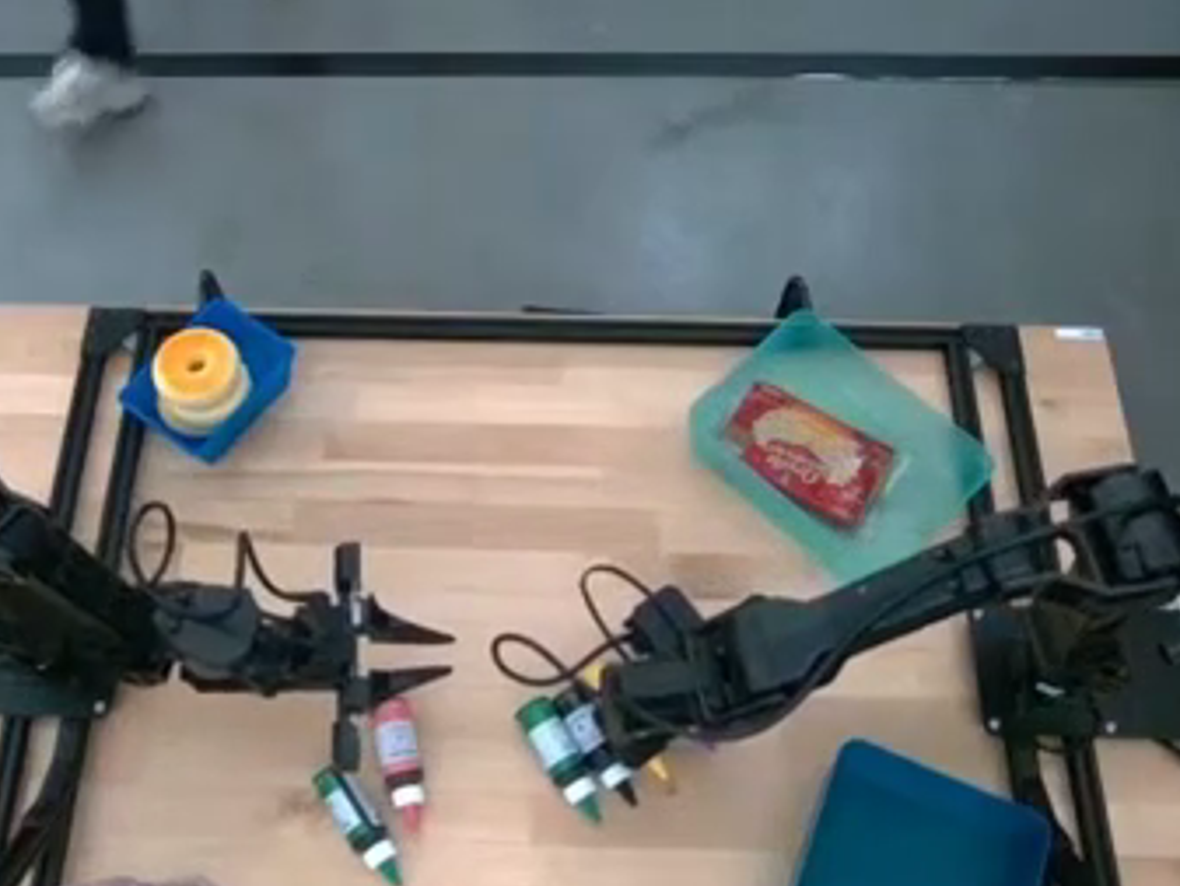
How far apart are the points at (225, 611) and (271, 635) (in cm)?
7.9
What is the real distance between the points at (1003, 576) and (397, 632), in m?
0.466
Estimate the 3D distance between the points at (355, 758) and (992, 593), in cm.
47.6
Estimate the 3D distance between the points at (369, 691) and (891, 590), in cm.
40.8
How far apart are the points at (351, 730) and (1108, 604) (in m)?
0.539
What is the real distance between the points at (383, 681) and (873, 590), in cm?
38.7
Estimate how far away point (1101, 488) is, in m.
0.694
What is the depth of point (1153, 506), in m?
0.679
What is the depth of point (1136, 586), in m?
0.670
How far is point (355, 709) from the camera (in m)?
0.890
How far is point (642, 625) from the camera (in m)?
0.934
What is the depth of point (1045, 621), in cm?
90.9
